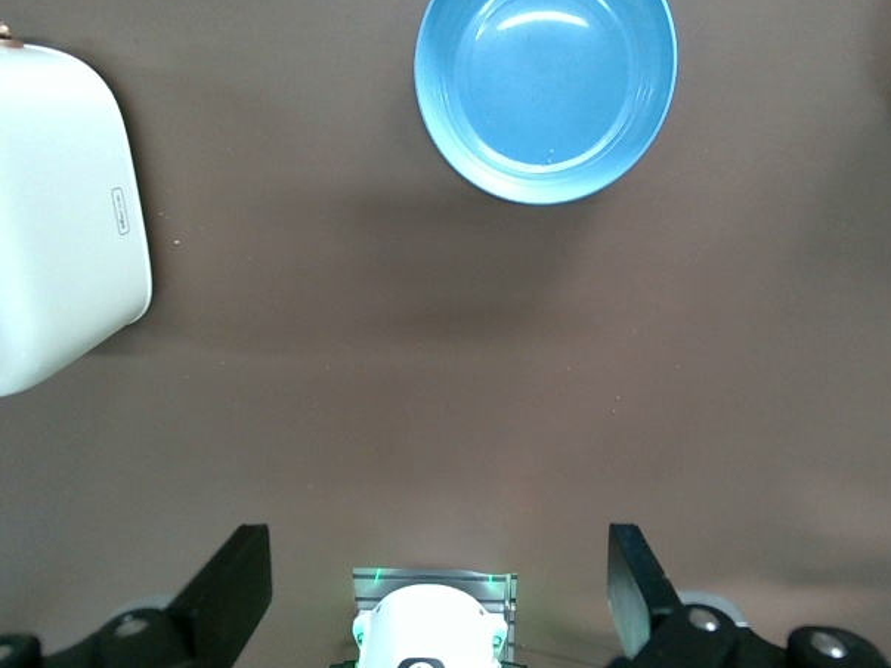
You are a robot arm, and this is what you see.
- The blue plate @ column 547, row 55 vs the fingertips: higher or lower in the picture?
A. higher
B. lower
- A.
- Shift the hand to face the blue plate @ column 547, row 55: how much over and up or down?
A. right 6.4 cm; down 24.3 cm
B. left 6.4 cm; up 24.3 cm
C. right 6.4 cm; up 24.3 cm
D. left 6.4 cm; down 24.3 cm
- C.
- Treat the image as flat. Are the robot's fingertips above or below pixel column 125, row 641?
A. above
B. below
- A.
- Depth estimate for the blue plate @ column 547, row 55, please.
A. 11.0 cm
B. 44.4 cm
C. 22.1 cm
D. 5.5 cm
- B.
